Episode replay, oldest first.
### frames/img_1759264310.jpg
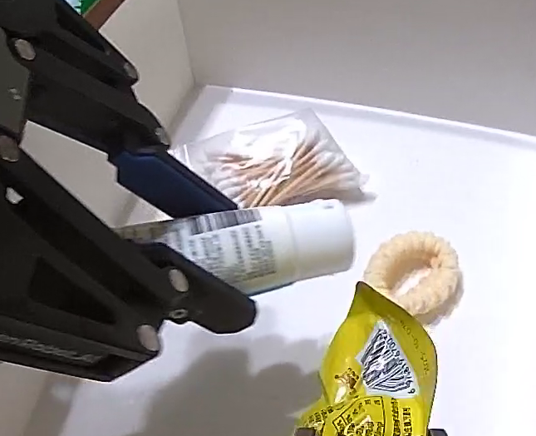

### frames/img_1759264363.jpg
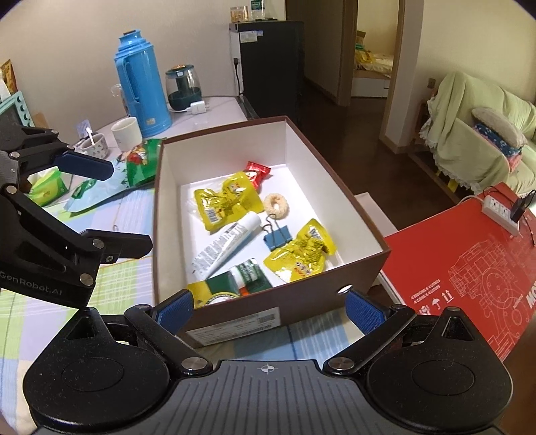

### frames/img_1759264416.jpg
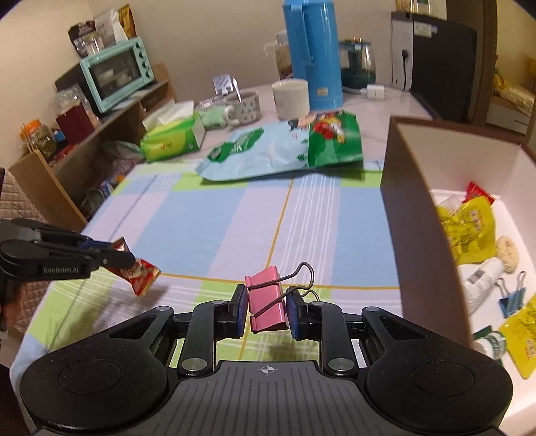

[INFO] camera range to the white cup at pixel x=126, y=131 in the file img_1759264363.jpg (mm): 587
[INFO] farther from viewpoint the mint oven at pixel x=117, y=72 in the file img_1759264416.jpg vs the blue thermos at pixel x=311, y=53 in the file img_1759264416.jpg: mint oven
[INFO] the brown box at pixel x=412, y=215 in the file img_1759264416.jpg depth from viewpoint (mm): 205
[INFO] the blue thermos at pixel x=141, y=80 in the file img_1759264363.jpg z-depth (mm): 550
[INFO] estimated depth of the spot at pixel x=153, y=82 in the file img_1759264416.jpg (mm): 1115
